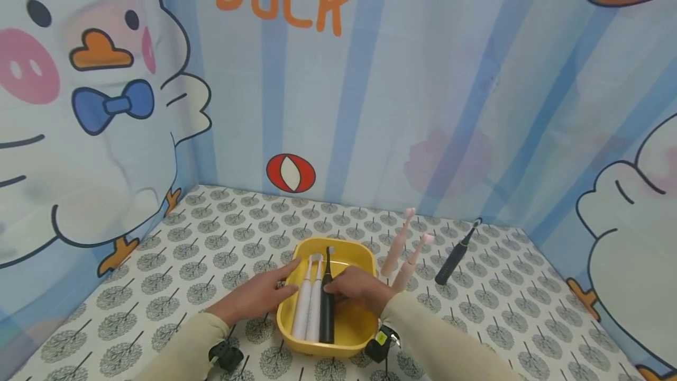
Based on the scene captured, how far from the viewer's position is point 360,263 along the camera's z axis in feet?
1.942

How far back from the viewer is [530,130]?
2.197ft

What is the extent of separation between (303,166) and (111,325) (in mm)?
520

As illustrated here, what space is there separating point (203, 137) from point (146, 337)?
1.657ft

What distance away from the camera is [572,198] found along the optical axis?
0.700m

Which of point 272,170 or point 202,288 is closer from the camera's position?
point 202,288

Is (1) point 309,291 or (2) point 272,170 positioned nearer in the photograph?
(1) point 309,291

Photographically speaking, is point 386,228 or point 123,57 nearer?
point 123,57

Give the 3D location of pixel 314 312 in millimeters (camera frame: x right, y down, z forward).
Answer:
(-45, 242, 491)

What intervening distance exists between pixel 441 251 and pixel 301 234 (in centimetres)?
36.4

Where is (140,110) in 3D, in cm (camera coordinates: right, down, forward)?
(-35.5, -15.8, 48.8)

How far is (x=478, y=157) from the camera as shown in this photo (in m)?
0.716

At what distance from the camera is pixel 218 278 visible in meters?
0.539

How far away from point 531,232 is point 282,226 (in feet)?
2.407

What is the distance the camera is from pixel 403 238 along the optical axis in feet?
1.778

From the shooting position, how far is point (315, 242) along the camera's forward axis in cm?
58.9

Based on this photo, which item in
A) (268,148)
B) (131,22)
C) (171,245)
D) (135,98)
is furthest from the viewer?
(268,148)

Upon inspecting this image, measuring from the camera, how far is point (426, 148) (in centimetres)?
70.4

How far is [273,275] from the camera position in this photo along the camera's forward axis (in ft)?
1.493

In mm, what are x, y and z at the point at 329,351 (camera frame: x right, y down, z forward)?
(-16, 286, 440)

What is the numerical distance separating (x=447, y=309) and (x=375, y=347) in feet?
0.777

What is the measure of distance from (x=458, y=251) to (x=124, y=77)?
69.8 cm

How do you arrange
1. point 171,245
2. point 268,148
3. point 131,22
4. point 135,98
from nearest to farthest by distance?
point 131,22
point 135,98
point 171,245
point 268,148
